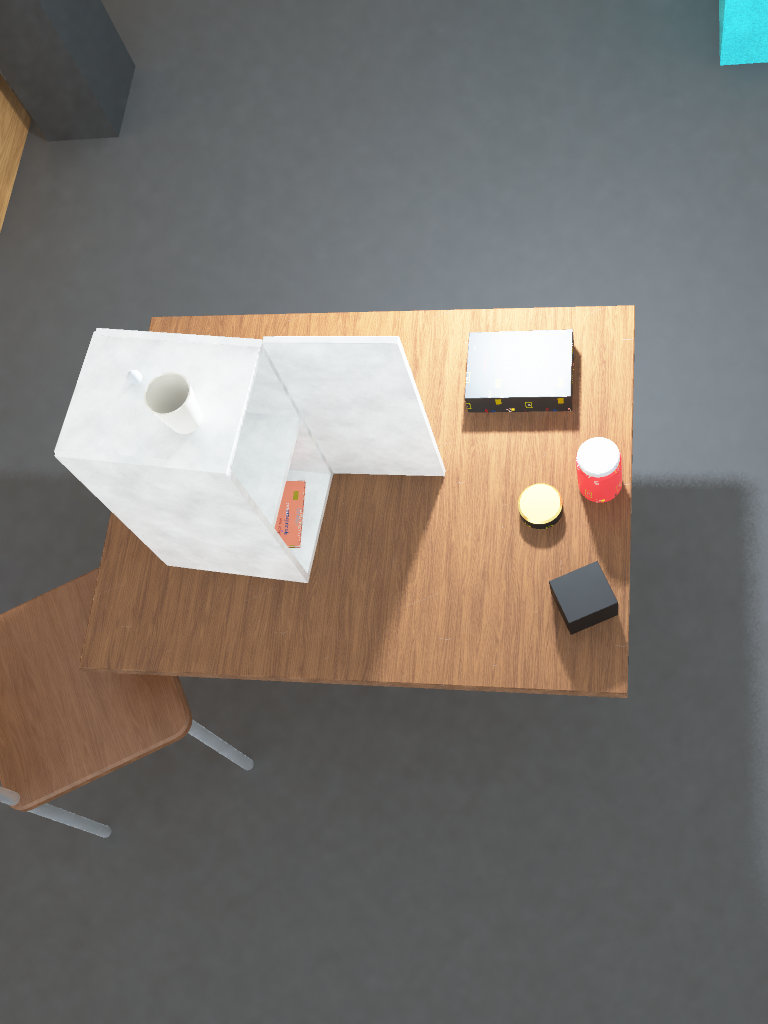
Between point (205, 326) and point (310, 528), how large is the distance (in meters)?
0.577

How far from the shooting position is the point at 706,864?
2493mm

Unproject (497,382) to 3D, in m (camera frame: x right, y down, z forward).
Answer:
(0.226, -0.258, 2.300)

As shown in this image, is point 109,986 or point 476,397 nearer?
point 476,397

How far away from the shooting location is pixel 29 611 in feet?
8.339

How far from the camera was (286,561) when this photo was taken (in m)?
2.173

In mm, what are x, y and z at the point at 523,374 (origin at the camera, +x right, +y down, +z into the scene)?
(277, -273, 2295)

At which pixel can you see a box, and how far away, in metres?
(584,597), 2.078 metres

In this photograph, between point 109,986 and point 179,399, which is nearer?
point 179,399

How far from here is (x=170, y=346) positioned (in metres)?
1.939

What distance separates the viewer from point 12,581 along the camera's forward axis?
3.117 metres

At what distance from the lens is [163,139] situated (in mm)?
3650

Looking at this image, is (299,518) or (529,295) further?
(529,295)

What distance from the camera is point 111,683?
7.986 feet

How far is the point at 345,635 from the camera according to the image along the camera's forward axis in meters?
2.216

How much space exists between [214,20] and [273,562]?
7.837 feet

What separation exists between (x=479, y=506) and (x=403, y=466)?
0.556 feet

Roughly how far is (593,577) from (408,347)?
67.1cm
